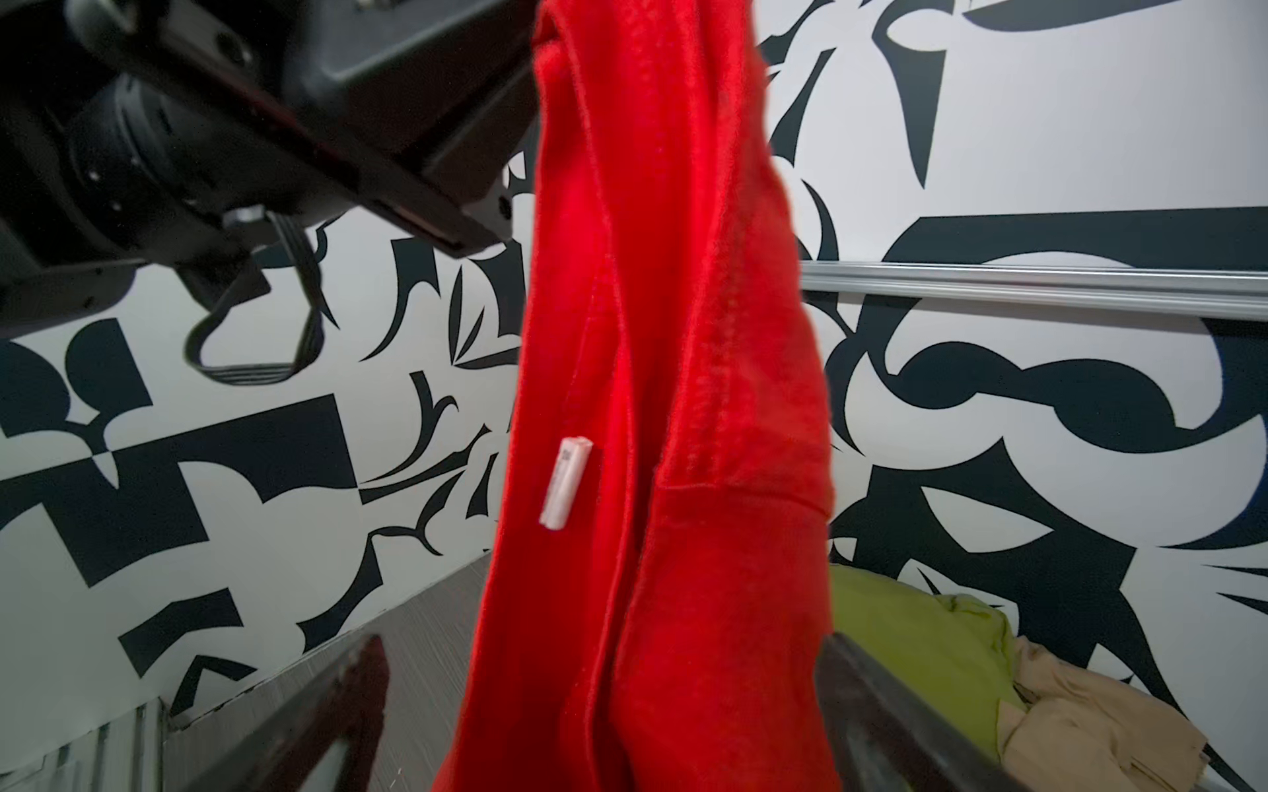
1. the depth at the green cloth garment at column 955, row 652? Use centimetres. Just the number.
44.1
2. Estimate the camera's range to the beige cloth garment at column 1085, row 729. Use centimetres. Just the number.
38.5
